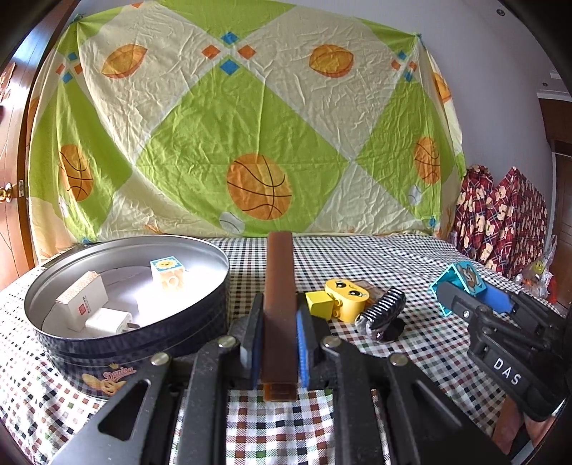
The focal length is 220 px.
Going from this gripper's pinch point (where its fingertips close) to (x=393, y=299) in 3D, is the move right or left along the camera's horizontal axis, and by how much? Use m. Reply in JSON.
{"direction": "right", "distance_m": 0.123}

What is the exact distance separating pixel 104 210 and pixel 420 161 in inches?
36.71

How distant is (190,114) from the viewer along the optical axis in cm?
40.2

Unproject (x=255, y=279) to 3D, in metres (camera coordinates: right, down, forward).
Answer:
(-0.038, 0.056, 0.340)

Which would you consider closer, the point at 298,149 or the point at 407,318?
the point at 407,318

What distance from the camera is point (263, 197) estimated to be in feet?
1.667

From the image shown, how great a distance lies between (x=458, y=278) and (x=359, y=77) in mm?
599

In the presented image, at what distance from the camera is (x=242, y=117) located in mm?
435

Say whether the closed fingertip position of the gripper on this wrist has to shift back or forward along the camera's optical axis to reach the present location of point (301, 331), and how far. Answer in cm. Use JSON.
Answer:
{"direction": "back", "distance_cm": 4.1}

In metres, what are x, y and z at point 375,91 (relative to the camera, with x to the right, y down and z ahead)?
(0.276, -0.441, 0.469)

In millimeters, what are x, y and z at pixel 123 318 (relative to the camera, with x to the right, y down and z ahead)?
(-161, 77, 174)

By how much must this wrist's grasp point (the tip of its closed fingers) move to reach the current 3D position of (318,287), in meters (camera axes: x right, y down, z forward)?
(0.060, 0.030, 0.197)

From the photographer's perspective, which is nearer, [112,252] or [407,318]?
[407,318]

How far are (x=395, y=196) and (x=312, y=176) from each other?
0.273 metres

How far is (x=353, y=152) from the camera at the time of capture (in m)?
0.515

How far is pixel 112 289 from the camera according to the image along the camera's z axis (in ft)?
0.834

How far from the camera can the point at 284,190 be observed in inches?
20.19

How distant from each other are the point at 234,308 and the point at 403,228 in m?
0.580

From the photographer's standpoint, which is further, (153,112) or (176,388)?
(153,112)

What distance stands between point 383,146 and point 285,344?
0.613m

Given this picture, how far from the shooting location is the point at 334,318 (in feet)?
0.812

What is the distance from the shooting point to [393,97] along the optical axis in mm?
481

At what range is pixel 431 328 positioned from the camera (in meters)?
0.212

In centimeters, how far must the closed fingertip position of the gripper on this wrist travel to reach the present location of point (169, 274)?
14.7

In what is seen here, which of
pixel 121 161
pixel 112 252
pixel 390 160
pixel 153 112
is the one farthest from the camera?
pixel 390 160

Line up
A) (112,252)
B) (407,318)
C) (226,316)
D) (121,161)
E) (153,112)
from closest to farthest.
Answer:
(226,316) → (407,318) → (112,252) → (153,112) → (121,161)

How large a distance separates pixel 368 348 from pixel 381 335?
20mm
